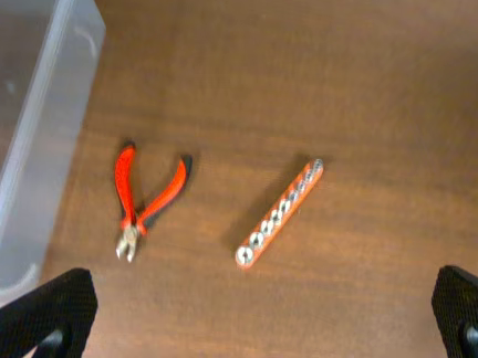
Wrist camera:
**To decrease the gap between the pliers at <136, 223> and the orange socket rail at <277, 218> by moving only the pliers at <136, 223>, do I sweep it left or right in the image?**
right

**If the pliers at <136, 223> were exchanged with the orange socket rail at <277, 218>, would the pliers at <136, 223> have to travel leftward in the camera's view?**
no

